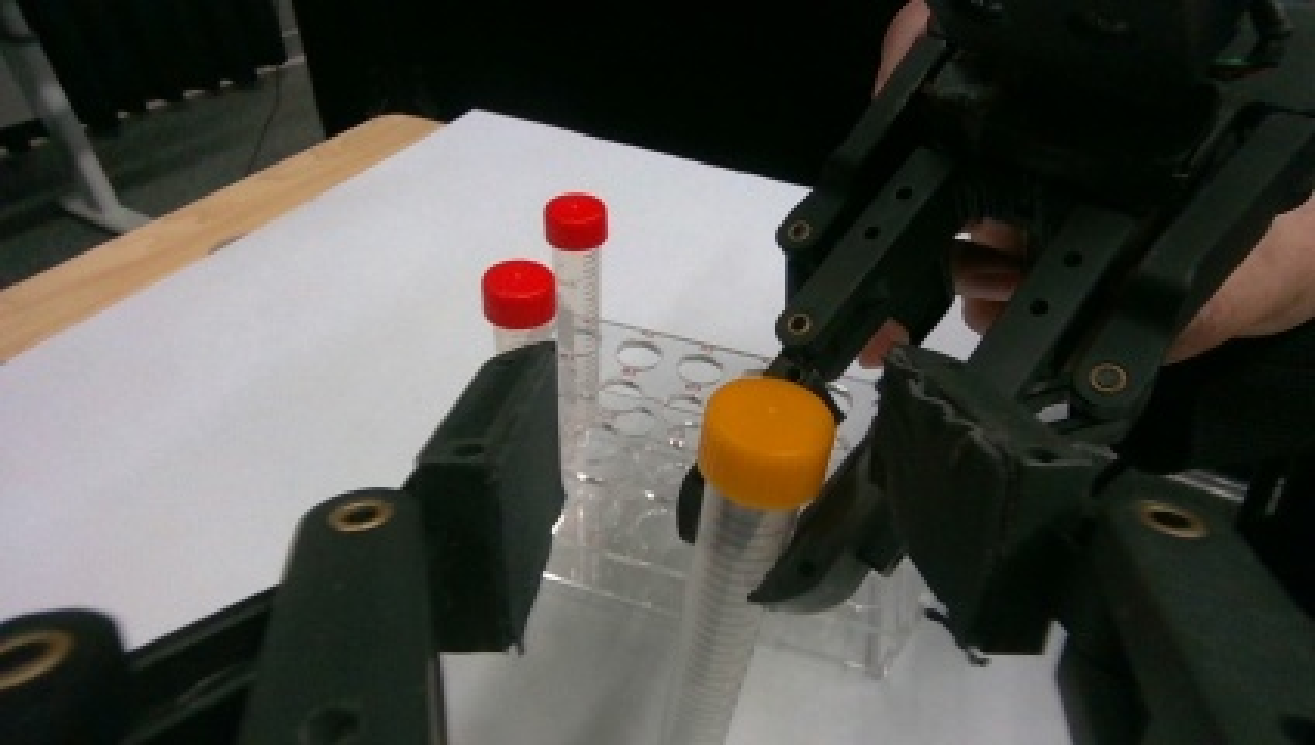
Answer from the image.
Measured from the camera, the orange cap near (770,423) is 10.3 centimeters away.
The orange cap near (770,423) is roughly 2.0 centimeters across.
